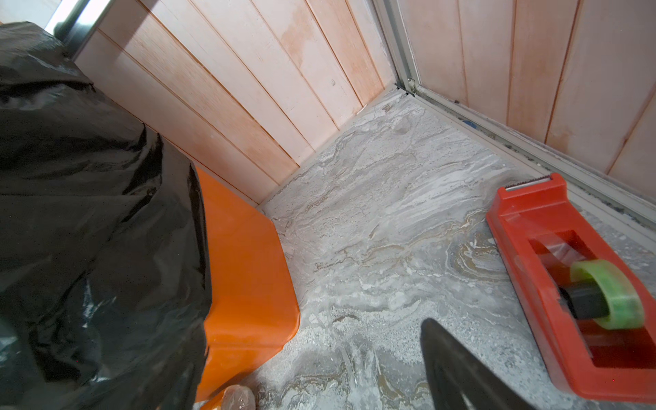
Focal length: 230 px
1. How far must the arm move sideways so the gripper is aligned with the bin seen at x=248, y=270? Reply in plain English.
Centering the tool tip on the bin seen at x=248, y=270 calls for a sideways translation of 7.9 cm left.
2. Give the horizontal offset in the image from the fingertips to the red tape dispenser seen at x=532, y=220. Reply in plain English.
Taken left-right from the claw, the red tape dispenser seen at x=532, y=220 is located 19.8 cm right.
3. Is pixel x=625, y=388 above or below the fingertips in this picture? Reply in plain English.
Pixel x=625, y=388 appears below the fingertips in the picture.
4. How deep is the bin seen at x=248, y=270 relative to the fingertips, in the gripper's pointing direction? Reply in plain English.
In the pointing direction, the distance still to close between the jaws and the bin seen at x=248, y=270 is 16.9 cm.
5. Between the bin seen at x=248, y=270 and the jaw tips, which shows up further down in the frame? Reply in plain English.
The jaw tips are further down in the frame.
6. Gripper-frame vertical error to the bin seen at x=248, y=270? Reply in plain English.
In the end effector's frame, the vertical correction needed to align with the bin seen at x=248, y=270 is 12.2 cm down.
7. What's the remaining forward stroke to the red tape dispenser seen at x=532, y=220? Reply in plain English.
Counting only the direction the gripper points, the red tape dispenser seen at x=532, y=220 is ahead of the jaw tips by 10.9 cm.
